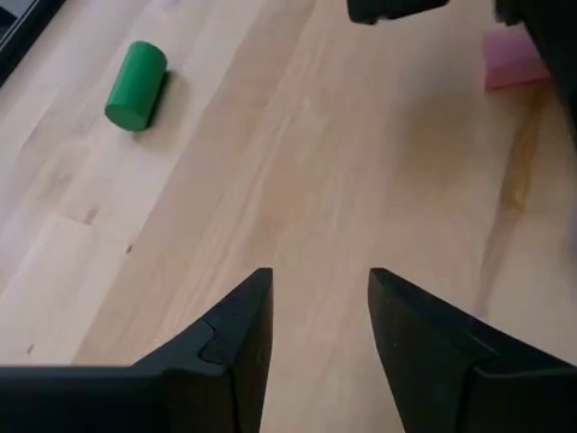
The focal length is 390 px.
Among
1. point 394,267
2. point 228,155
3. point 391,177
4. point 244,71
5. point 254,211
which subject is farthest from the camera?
point 244,71

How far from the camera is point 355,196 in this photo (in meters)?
0.199

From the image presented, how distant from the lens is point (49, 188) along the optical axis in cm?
29.8

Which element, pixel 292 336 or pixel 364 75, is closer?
pixel 292 336

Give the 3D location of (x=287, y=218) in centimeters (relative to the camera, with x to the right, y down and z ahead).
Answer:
(0.0, 0.1, 20.7)

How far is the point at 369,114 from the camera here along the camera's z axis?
21.8 cm

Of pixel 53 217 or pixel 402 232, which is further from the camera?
pixel 53 217

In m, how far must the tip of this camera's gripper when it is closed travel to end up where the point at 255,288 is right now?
0.026

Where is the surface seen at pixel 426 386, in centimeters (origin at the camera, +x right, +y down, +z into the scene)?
(2.5, 3.1, 7.0)

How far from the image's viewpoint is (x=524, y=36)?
18.9 centimetres

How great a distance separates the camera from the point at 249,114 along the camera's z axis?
0.253 metres

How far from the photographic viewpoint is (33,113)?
360 millimetres

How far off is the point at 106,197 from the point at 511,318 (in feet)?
0.817

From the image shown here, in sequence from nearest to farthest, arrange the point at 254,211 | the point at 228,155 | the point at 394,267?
1. the point at 394,267
2. the point at 254,211
3. the point at 228,155

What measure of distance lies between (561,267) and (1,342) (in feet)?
1.020

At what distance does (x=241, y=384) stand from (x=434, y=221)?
13.5 centimetres

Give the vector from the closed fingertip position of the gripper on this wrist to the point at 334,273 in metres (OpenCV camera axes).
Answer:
(0.014, 0.007, 0.075)

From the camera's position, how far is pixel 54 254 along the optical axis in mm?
261

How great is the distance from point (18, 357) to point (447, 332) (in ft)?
0.860

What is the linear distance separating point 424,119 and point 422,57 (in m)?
0.045

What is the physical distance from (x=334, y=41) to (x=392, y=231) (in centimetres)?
14.2

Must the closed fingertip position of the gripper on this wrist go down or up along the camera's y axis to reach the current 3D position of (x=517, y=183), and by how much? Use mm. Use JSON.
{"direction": "up", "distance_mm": 35}

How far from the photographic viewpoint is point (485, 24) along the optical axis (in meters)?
0.217

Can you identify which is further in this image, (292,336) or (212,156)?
(212,156)

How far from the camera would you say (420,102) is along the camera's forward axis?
21.0 centimetres

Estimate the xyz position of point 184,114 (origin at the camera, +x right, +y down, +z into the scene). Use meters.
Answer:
(-0.074, -0.073, 0.277)

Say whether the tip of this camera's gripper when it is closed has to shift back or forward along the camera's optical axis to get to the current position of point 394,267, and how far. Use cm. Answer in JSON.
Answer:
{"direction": "forward", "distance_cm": 6.6}
